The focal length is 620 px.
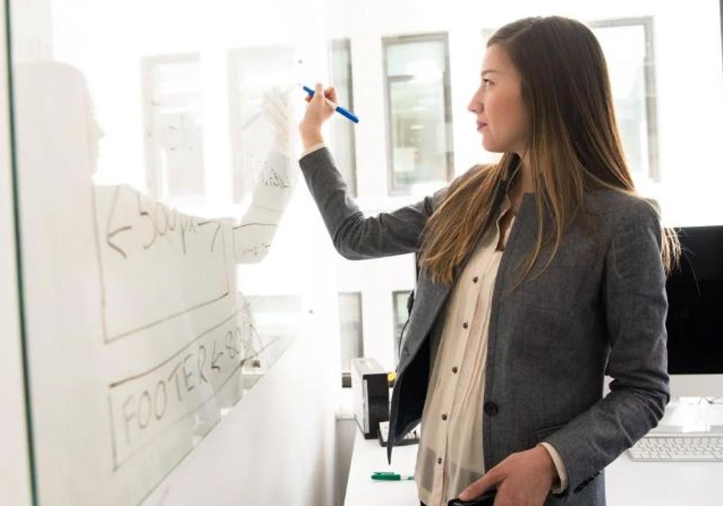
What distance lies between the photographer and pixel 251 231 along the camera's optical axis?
1016 mm

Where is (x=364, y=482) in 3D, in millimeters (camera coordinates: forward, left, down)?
(1495, -8, 552)

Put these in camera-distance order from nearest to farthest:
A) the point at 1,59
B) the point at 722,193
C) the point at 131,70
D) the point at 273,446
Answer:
the point at 1,59, the point at 131,70, the point at 273,446, the point at 722,193

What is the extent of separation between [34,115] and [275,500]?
1.06m

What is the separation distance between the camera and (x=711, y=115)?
7.28 feet

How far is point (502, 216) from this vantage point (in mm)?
1127

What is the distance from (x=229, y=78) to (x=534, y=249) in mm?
545

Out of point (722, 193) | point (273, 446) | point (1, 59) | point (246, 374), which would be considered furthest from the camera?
point (722, 193)

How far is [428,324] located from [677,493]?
2.31 feet

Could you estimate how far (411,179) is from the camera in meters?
2.35

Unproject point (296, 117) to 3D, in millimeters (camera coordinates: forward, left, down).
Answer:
(1406, 148, -308)

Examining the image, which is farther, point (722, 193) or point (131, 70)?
point (722, 193)

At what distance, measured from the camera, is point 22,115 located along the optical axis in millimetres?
405

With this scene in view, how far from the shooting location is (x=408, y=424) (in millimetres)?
1232

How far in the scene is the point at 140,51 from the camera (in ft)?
1.99

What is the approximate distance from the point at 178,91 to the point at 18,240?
337mm

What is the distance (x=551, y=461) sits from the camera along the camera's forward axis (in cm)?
91

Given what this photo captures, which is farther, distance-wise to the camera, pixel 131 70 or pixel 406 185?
pixel 406 185

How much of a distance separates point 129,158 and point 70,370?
209mm

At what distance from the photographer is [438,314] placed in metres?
1.11

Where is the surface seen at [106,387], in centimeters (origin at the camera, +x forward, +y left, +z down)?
(51, 21, 11)

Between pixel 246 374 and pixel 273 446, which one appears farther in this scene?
pixel 273 446

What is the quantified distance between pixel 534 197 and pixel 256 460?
2.23 feet
